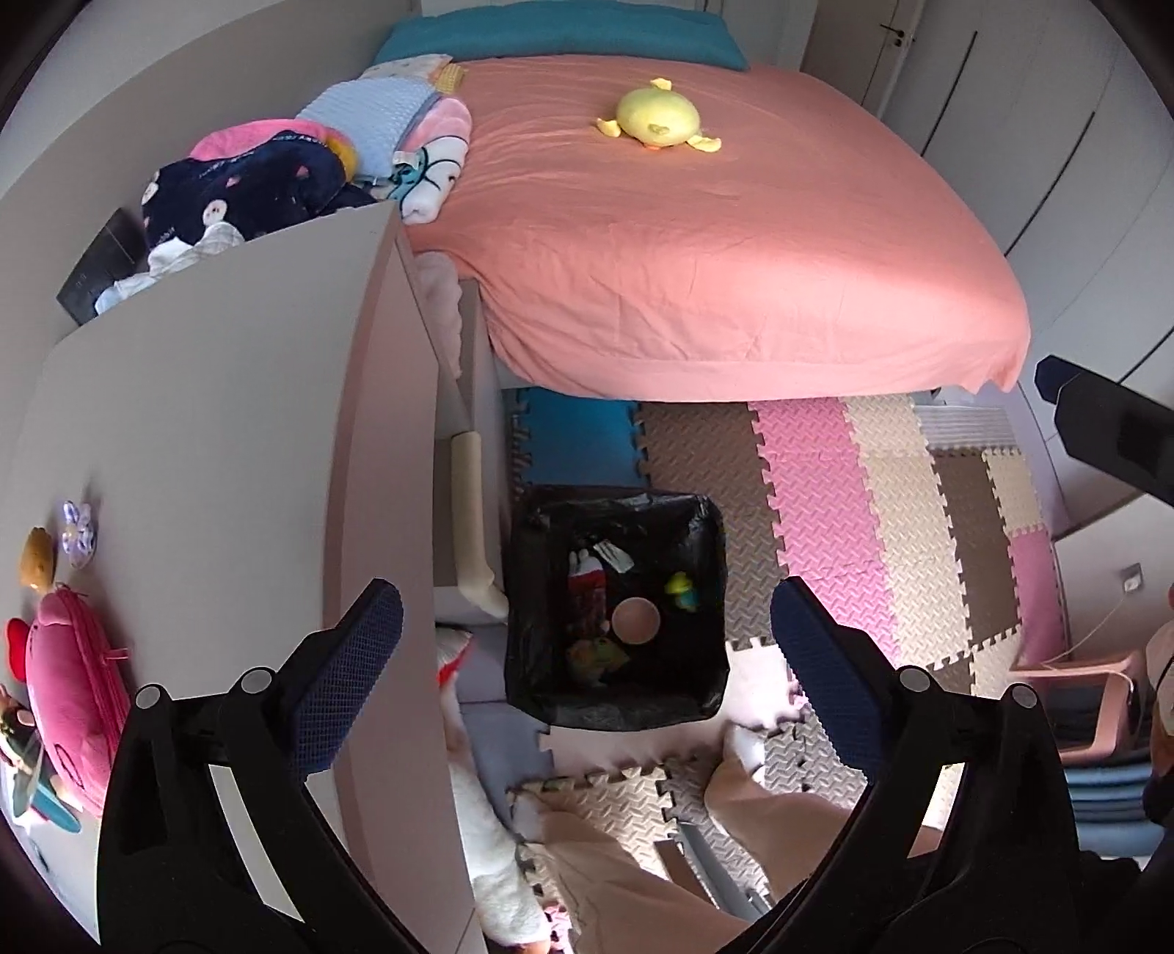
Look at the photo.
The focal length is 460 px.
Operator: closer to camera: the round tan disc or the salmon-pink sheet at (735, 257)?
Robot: The salmon-pink sheet, by the look of it.
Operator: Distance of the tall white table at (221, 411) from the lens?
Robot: I'd say 18.0 cm.
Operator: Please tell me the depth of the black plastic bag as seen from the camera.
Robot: Roughly 69.1 cm.
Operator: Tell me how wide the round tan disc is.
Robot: Close to 9.1 cm.
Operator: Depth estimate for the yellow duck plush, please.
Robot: The camera is 71.4 cm from the yellow duck plush.
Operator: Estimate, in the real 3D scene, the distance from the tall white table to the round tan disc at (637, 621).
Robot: Straight line: 74.7 cm.
